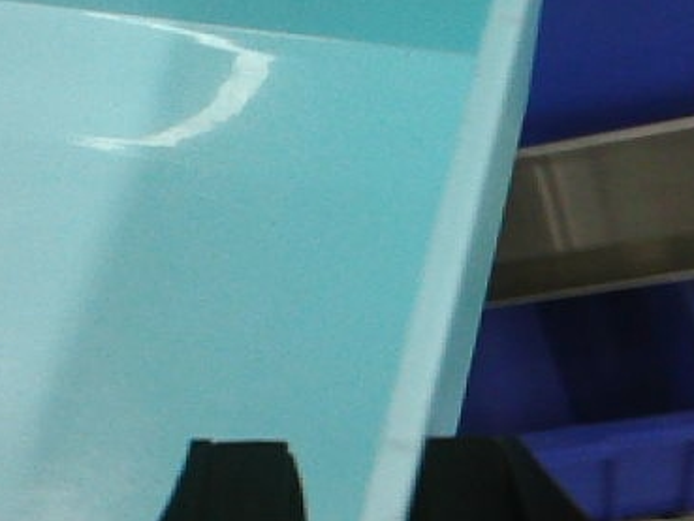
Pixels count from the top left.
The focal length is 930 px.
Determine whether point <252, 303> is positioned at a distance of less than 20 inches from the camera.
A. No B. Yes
B
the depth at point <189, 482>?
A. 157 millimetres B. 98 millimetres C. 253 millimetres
B
